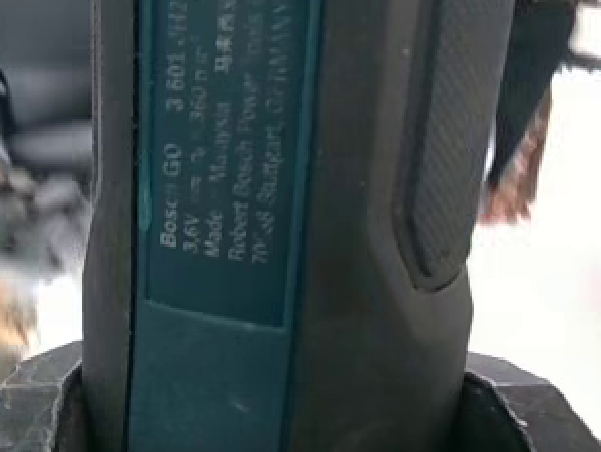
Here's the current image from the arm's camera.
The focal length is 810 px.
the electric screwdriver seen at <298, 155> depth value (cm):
6.1
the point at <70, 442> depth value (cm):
7.0
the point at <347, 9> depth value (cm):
5.9
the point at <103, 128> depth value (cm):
6.5
